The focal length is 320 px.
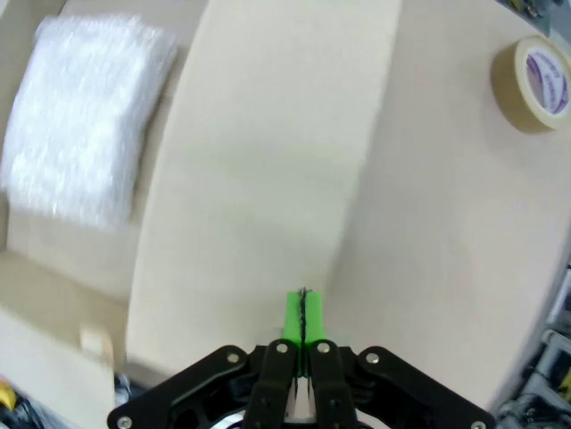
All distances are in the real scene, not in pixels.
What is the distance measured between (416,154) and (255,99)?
186 millimetres

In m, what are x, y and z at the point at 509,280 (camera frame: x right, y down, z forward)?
(0.274, 0.069, 0.317)

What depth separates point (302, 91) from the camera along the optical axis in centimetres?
18.4

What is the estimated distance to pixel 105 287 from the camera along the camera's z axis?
1.016 ft

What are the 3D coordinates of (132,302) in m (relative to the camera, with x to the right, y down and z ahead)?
(-0.112, 0.058, 0.210)

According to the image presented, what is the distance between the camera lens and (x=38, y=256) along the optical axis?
0.996 feet

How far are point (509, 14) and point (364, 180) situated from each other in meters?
0.312

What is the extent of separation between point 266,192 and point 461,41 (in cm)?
29.2

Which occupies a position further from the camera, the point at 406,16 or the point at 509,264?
the point at 509,264

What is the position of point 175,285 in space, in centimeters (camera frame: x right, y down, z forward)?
(-7.5, 4.2, 20.5)

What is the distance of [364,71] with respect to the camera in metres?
0.180

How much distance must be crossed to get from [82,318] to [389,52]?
1.109ft

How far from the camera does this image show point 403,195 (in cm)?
30.1

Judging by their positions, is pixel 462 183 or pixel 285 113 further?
pixel 462 183

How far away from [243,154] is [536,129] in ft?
1.059

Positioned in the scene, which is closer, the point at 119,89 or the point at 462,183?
the point at 119,89

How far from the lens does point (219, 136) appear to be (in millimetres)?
190

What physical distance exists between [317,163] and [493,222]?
0.248 meters

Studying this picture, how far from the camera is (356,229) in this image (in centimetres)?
30.5

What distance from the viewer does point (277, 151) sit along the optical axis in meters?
0.190

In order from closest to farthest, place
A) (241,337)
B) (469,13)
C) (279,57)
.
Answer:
(279,57)
(241,337)
(469,13)

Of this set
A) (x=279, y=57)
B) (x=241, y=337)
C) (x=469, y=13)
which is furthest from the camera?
(x=469, y=13)

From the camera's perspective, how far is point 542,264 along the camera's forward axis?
0.315 meters
